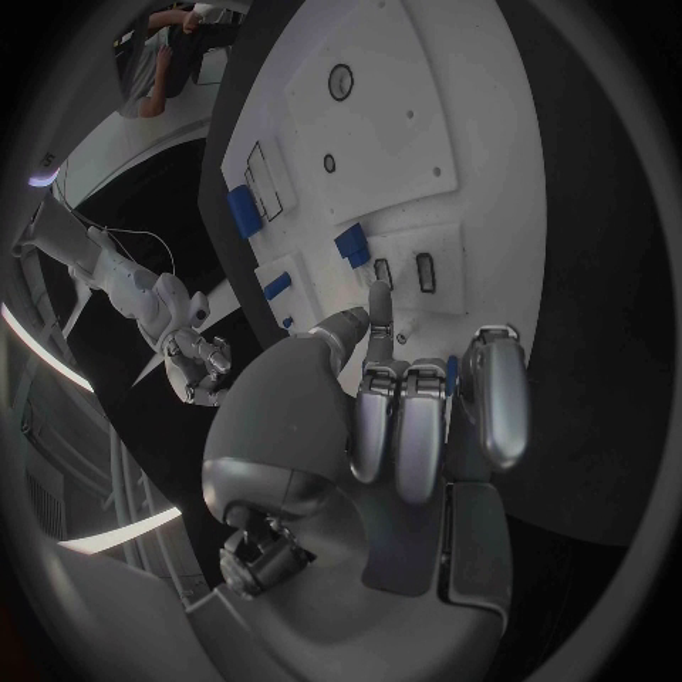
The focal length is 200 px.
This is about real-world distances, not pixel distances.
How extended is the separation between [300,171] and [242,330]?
140.6 centimetres

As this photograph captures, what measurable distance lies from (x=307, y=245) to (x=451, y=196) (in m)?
0.157

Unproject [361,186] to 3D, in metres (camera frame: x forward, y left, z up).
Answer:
(0.120, -0.013, 0.087)

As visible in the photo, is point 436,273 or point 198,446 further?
point 198,446

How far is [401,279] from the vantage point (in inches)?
5.47

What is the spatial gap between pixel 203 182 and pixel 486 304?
0.598 metres

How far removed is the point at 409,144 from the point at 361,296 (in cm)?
11.1

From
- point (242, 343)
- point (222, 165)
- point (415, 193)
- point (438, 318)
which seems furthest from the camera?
point (242, 343)

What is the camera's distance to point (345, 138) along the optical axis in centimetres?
10.5

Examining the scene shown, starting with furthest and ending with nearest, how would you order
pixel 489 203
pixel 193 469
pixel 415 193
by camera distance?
pixel 193 469
pixel 415 193
pixel 489 203

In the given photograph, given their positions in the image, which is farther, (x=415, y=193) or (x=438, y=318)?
(x=438, y=318)

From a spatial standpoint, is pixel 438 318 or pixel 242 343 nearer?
pixel 438 318

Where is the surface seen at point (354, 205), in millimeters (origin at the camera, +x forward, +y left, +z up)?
(133, -9, 82)

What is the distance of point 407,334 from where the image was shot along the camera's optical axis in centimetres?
15.7

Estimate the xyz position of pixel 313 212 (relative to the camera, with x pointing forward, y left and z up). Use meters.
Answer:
(0.176, 0.030, 0.102)

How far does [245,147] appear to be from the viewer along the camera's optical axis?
188mm

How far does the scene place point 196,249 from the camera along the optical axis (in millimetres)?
1137

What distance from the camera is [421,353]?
170mm

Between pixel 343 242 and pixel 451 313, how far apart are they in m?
0.090

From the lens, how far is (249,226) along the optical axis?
0.235 meters

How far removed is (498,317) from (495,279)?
0.072ft

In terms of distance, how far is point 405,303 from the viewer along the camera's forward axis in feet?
0.483

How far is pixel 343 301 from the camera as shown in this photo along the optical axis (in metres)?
0.214
